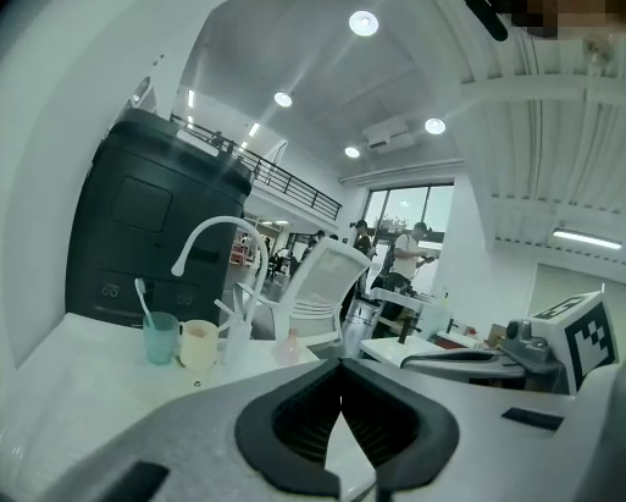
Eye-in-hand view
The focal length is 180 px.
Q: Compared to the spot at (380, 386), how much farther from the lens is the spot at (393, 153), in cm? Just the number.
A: 514
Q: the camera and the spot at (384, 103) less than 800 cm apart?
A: Yes
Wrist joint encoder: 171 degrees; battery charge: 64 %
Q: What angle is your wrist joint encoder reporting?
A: My wrist joint encoder is reporting 171 degrees.
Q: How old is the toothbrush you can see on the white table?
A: I can't tell how old the toothbrush is from what I see.
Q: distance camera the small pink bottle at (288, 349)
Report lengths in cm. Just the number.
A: 51
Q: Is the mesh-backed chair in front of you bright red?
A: No, the mesh-backed chair is white, not bright red.
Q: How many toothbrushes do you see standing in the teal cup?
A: There is one toothbrush standing in the teal cup.
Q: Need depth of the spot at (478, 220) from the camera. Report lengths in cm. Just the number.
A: 344
